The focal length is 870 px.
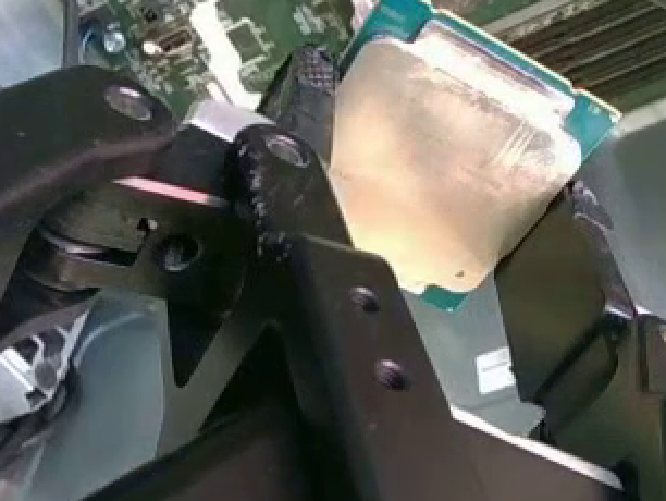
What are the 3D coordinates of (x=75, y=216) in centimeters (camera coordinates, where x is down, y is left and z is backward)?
(-0.4, 2.9, -10.1)

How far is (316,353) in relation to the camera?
0.08m

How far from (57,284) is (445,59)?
0.07 meters

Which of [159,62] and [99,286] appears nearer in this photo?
[99,286]

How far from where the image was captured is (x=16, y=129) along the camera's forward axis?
0.09 metres

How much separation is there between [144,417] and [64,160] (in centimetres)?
26.3

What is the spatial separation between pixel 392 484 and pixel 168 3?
0.28 metres

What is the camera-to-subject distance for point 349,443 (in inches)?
2.76

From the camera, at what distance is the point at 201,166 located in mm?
112

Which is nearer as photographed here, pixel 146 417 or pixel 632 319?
pixel 632 319

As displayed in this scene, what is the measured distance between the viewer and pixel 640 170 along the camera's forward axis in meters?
0.31

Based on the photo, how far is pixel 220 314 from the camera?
4.35 inches

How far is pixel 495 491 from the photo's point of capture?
82 millimetres

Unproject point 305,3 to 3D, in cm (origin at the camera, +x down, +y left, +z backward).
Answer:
(-9.0, 1.0, -31.2)

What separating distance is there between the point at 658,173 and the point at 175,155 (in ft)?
0.78

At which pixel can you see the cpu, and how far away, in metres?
(458,162), 0.142 metres

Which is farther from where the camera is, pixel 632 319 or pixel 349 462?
pixel 632 319

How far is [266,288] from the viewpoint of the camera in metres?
0.09
